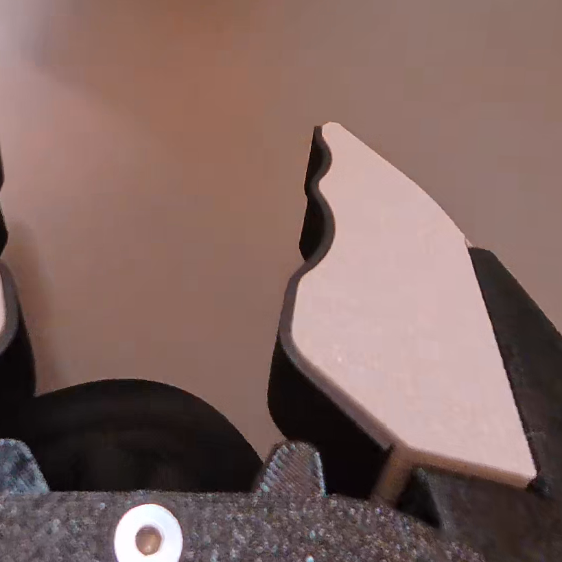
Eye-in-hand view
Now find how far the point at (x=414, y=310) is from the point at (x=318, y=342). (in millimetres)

16 millimetres

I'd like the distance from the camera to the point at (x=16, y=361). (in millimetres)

72 millimetres

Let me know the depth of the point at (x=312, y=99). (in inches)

7.8 inches

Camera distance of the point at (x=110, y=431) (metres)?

0.137 metres

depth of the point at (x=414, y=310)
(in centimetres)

8.6 centimetres

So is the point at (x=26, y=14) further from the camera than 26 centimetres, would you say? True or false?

false

